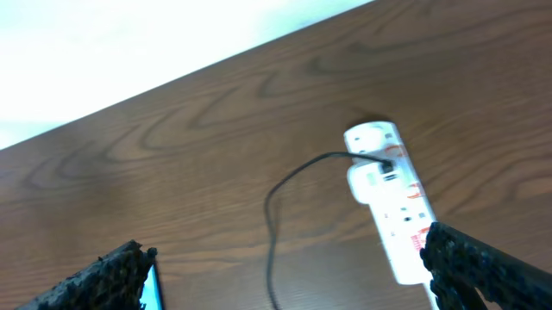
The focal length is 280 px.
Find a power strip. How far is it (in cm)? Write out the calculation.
Location: (390, 190)
Opposite edges: (372, 214), (423, 191)
Size in pixels = √((423 − 372)² + (214 − 191)²) = 56 px
Physical size ≈ 7.0 cm
Distance from the camera = focal length × physical size ÷ size in pixels = 280 × 7.0 ÷ 56 = 35.0 cm
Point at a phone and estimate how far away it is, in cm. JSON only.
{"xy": [152, 296], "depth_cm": 42.7}
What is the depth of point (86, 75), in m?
0.471
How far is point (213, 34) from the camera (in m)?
0.452
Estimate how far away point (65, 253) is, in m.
0.503
